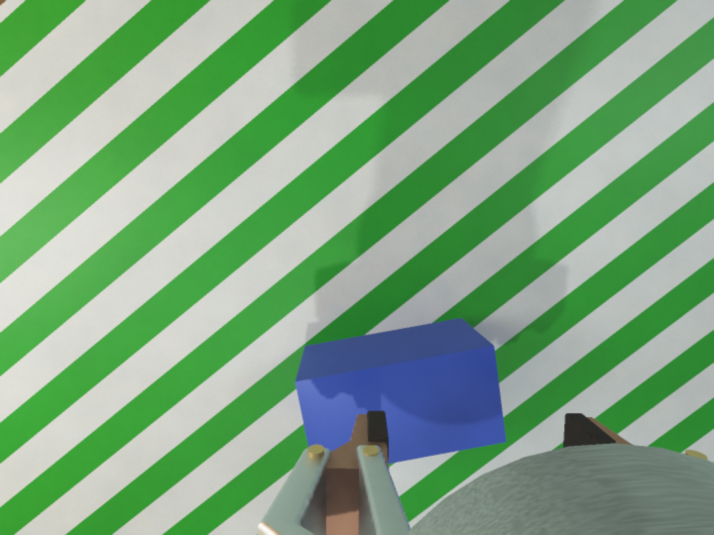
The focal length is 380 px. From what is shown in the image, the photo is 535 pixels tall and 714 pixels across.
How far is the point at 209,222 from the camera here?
0.623ft

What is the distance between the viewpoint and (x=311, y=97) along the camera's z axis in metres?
0.184

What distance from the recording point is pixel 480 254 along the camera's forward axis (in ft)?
0.650

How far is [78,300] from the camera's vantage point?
0.192 m

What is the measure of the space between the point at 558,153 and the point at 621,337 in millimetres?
107

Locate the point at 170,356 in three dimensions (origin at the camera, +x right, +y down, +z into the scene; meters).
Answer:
(-0.098, 0.047, 0.198)

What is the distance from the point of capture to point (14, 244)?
0.187m

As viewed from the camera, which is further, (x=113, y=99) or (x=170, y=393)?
(x=170, y=393)

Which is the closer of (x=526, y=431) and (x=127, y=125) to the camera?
(x=127, y=125)

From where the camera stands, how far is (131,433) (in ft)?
0.666

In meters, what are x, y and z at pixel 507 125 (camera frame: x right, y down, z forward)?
(0.075, -0.071, 0.190)

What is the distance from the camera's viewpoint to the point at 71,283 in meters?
0.191

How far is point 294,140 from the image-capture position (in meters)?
0.186

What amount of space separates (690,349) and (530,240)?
11.3 cm

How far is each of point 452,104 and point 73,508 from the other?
29.5 centimetres

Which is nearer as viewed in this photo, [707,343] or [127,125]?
[127,125]

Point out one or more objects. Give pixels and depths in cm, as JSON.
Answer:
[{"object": "block", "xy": [409, 383], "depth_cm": 15.9}]

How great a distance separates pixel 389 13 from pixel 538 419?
0.744 ft
